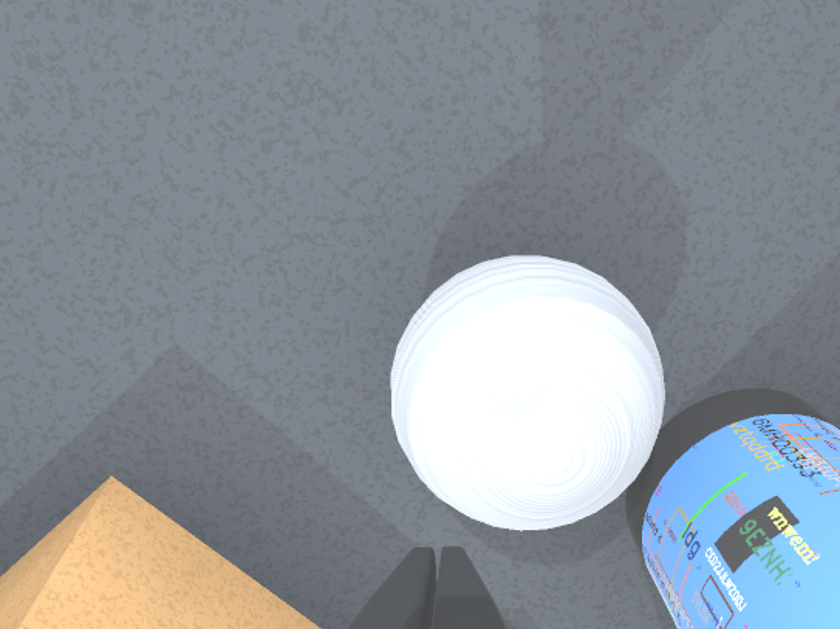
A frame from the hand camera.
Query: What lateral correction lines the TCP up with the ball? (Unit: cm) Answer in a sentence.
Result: The side-to-side move that centers the gripper on the ball is 1.3 cm right.
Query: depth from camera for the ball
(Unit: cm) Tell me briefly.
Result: The ball lies at roughly 13.5 cm from the camera.
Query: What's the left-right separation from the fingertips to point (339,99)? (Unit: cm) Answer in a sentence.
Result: Centering the tool tip on point (339,99) calls for a sideways translation of 2.6 cm left.
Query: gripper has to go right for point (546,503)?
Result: Yes.
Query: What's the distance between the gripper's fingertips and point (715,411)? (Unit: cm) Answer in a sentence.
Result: From the fingertips, the distance to point (715,411) comes to 11.2 cm.
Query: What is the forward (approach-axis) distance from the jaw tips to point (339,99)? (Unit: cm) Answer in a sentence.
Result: Ignoring sideways offset, point (339,99) is ahead of the fingertips along the approach axis by 7.8 cm.
